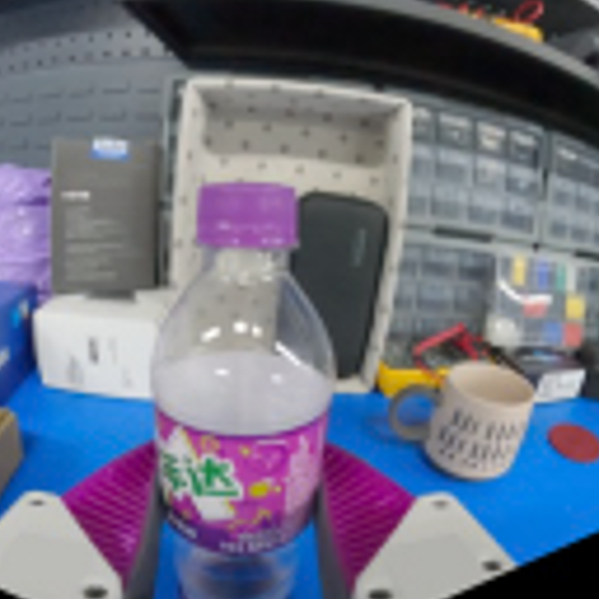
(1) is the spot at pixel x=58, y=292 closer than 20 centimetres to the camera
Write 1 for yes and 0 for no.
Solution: 0
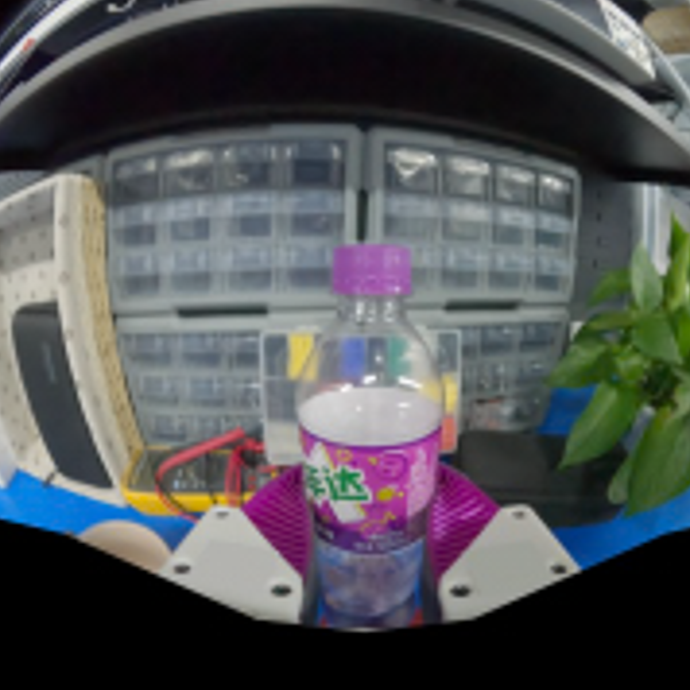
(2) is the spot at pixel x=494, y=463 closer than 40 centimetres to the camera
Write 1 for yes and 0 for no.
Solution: 1
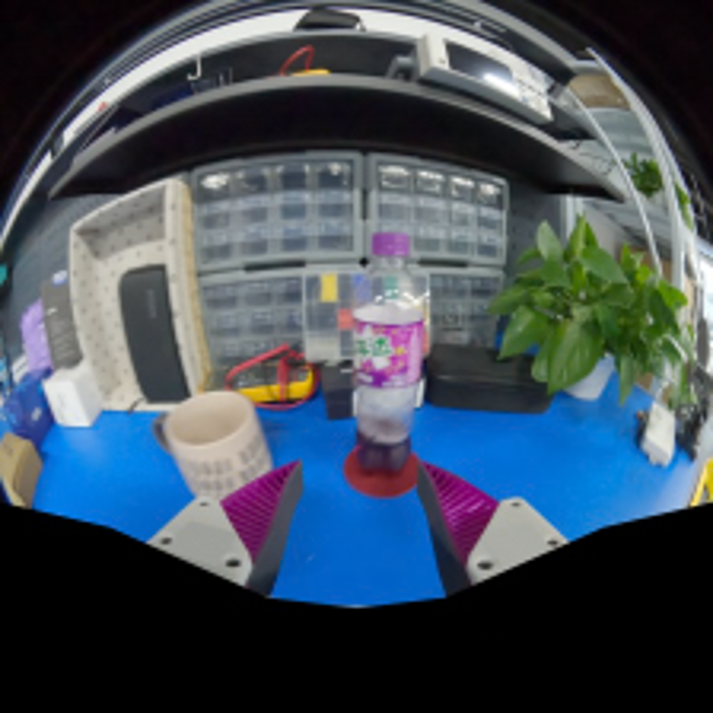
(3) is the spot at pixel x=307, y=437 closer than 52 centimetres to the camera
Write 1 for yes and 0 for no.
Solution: 1
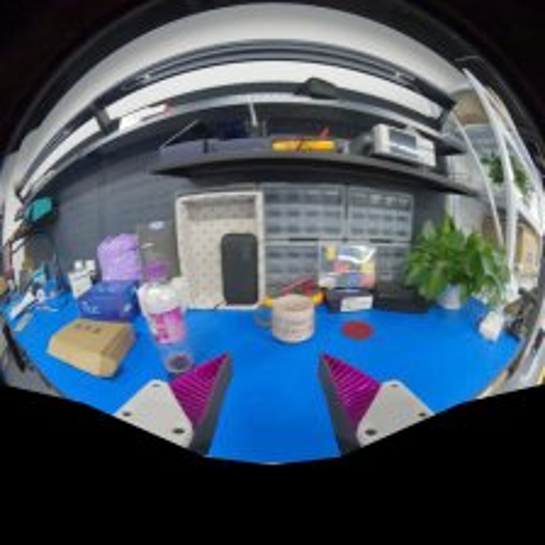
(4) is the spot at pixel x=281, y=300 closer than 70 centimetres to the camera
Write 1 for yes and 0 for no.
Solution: 1
